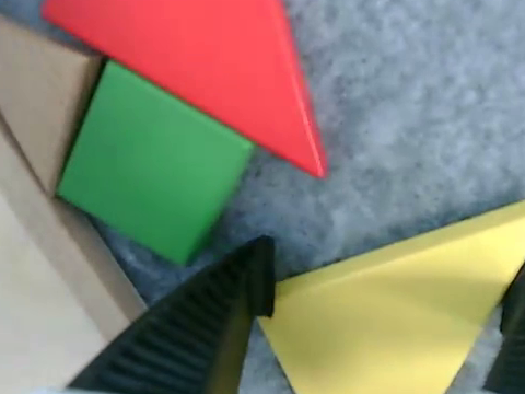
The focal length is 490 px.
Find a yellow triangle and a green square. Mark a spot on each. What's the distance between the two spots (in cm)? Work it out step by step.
Yellow triangle: pixel (396, 335), depth ~ 11.2 cm
Green square: pixel (155, 160), depth ~ 10.6 cm
Gap in the image plane ~ 6.6 cm
Depth gap = 11.2 - 10.6 = 0.6 cm
Total distance = sqrt(gap in the image plane**2 + depth gap**2) = sqrt(6.6**2 + 0.6**2) = 6.6 cm
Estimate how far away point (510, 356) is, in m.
0.085
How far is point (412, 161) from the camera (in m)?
0.105
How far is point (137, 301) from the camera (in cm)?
12.4
